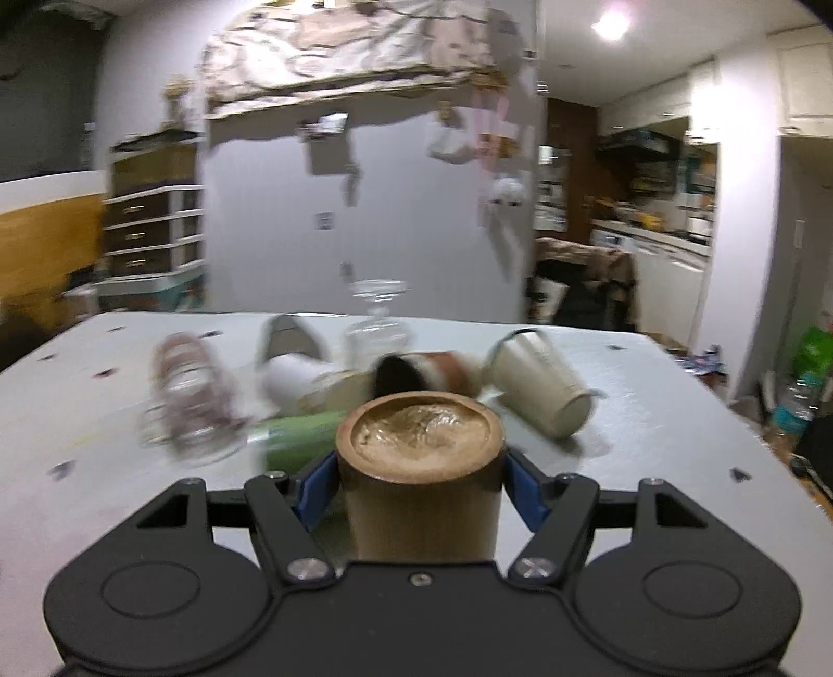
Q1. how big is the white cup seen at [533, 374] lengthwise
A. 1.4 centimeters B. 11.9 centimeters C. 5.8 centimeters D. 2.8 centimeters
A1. B. 11.9 centimeters

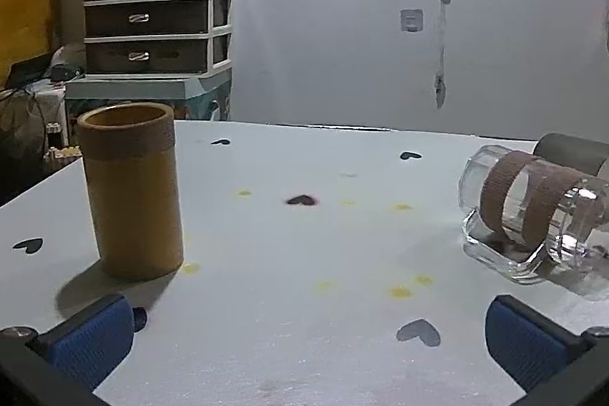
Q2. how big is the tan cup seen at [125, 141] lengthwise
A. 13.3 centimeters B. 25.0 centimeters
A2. A. 13.3 centimeters

